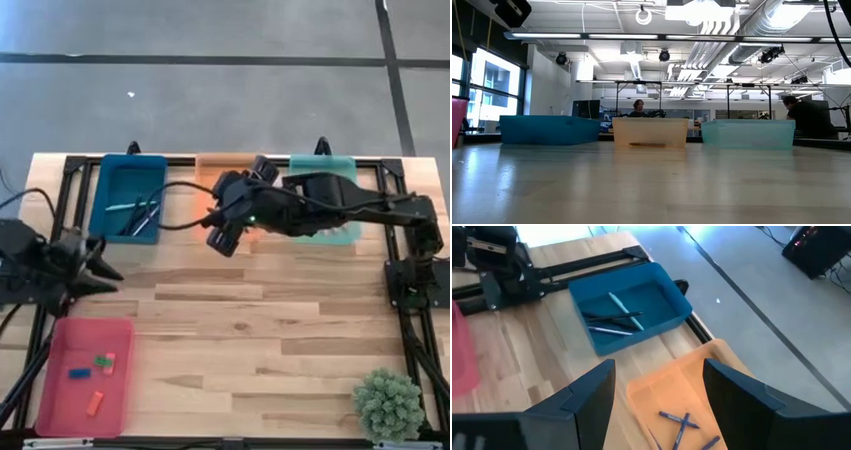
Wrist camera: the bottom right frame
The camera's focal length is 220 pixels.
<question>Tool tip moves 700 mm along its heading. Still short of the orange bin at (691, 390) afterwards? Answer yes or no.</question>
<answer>No.</answer>
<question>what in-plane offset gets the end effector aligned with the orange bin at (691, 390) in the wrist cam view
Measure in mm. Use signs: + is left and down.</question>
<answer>-101, +243</answer>
